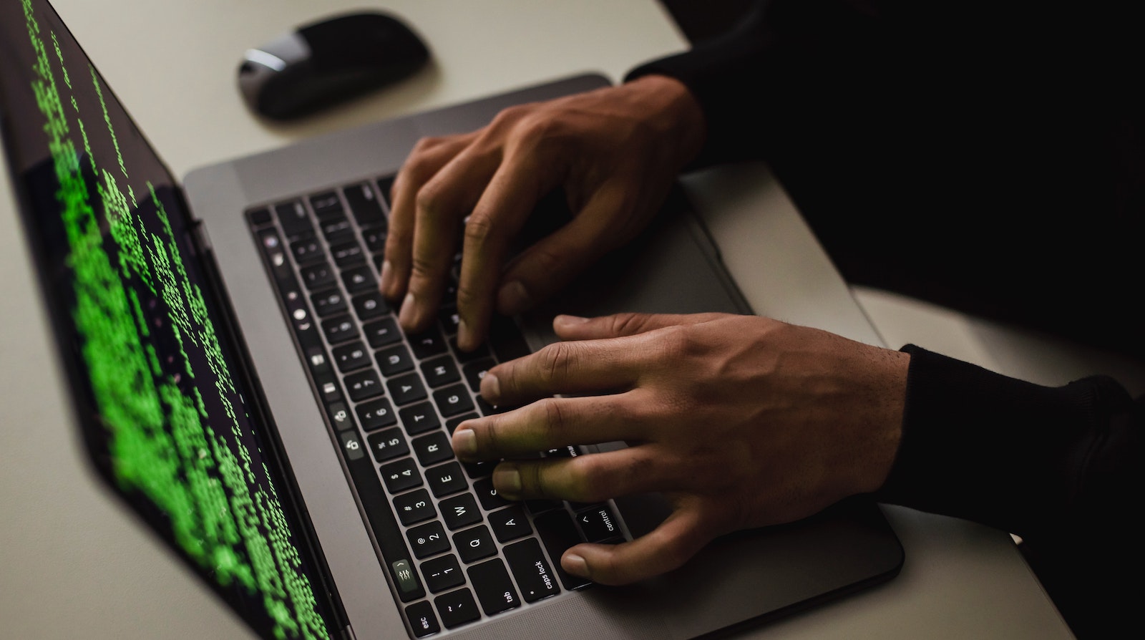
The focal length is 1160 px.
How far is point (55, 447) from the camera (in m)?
0.580
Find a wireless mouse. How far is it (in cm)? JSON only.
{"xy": [328, 63], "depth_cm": 68.5}
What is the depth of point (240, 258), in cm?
61.9
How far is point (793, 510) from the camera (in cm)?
53.9
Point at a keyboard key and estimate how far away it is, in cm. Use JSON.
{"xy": [559, 542], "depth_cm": 53.4}
